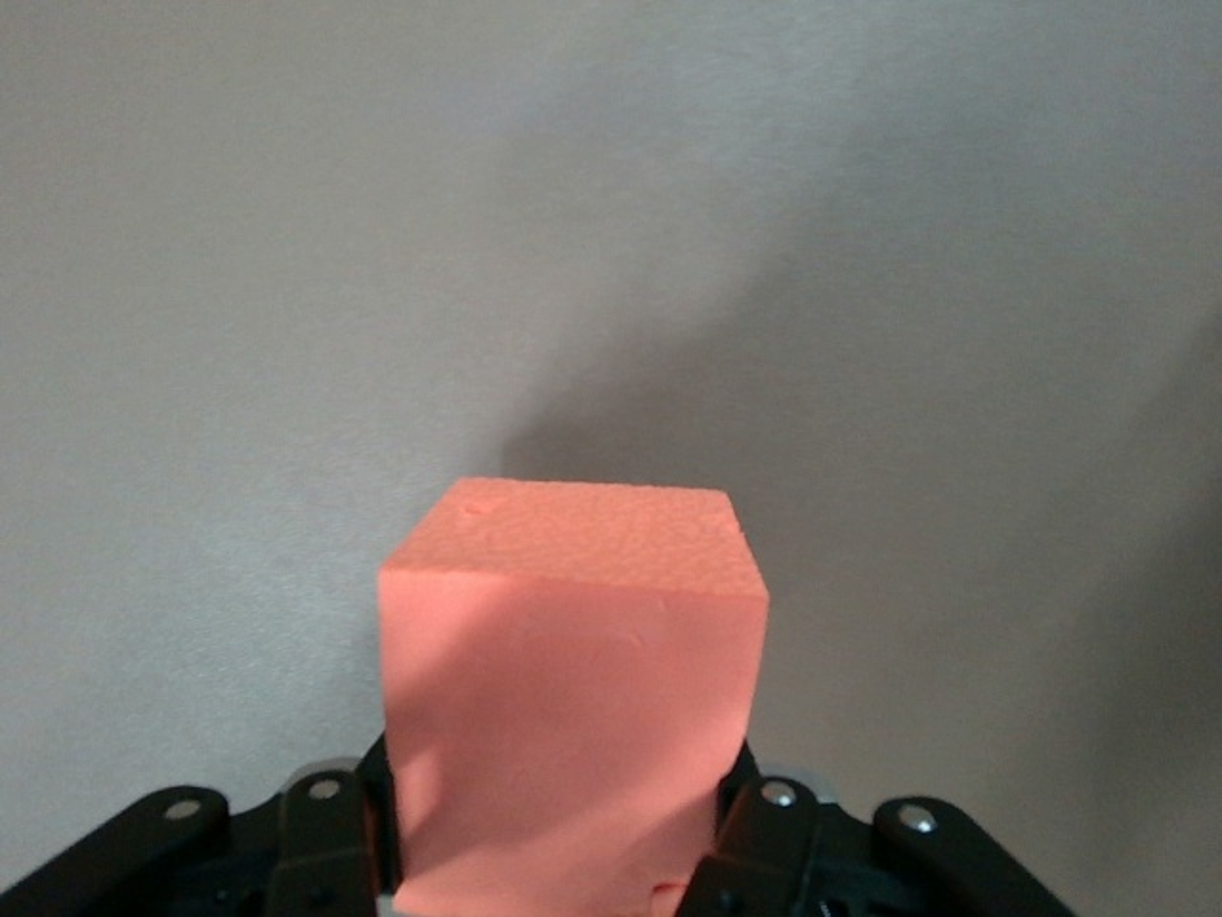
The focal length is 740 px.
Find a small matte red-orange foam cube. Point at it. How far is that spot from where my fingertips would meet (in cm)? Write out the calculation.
Where the fingertips would meet: at (570, 746), depth ≈ 16.4 cm
Small matte red-orange foam cube: at (575, 625), depth ≈ 10.9 cm
Forward = object depth - fingertip depth = 10.9 - 16.4 = -5.5 cm
Right of the fingertips ≈ 0.4 cm
Down from the fingertips ≈ -3.9 cm
Distance = √(forward² + right² + down²) = √((-5.5)² + 0.4² + (-3.9)²) = 6.8 cm
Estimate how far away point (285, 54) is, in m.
0.18
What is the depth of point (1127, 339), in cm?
19.9
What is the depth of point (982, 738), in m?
0.21
